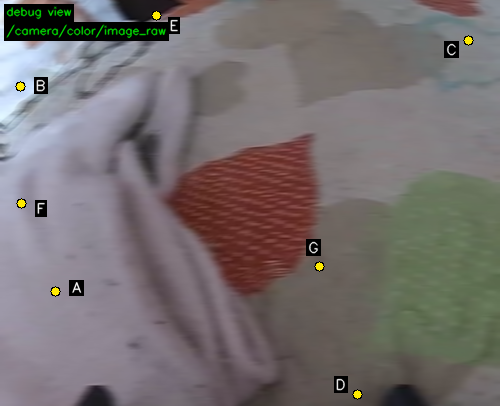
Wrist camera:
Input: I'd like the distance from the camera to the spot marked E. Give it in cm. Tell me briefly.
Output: 50.3 centimetres, roughly.
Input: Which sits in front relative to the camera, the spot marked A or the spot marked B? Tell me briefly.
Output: Should be the spot marked A.
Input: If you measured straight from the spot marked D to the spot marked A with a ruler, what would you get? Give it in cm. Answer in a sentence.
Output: It's about 11.9 centimetres.
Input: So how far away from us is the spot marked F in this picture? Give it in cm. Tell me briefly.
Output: 17.7 centimetres.
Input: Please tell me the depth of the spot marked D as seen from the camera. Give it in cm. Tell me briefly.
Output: Estimated at 10.4 centimetres.
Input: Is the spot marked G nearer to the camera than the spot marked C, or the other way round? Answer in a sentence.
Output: It looks like the spot marked G is nearer.
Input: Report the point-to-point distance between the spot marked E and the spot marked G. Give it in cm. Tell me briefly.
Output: 49.3 centimetres
